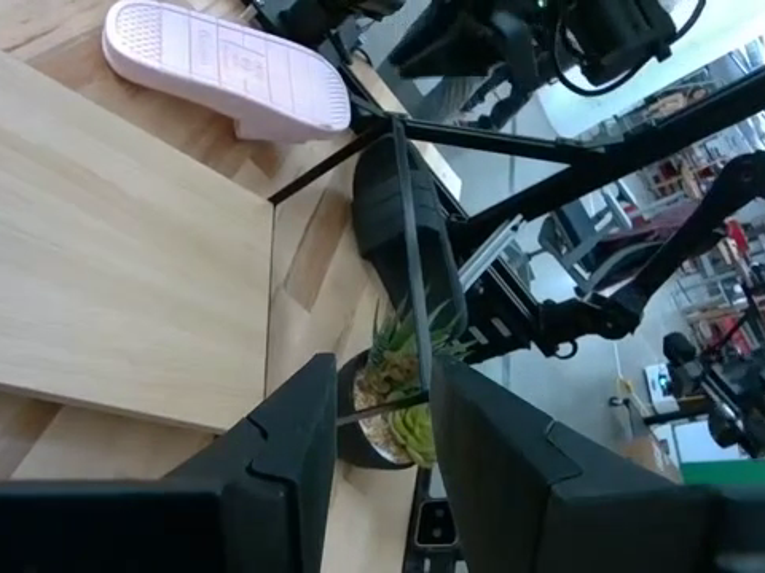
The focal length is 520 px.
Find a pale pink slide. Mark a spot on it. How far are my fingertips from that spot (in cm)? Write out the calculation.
Where the fingertips would meet: at (394, 381), depth ≈ 11.0 cm
Pale pink slide: at (195, 56), depth ≈ 43.9 cm
Forward = object depth − fingertip depth = 43.9 − 11.0 = 32.9 cm
Right of the fingertips ≈ -13.9 cm
Down from the fingertips ≈ -22.0 cm
Total distance = √(forward² + right² + down²) = √(32.9² + (-13.9)² + (-22.0)²) = 41.9 cm
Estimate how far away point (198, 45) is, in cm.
44.5
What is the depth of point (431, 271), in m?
0.56
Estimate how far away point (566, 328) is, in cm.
85.9
